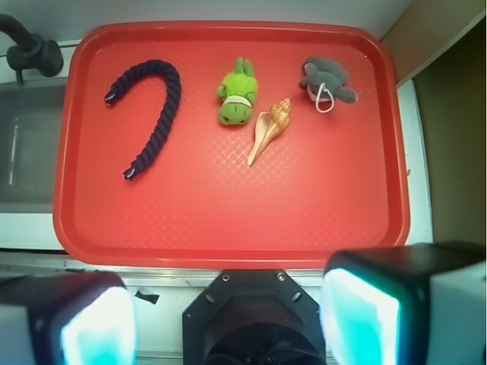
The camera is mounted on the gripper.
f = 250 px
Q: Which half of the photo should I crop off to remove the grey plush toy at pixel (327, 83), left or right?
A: right
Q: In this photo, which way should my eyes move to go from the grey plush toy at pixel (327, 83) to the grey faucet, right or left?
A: left
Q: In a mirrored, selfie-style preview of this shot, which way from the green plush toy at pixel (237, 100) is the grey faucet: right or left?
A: right
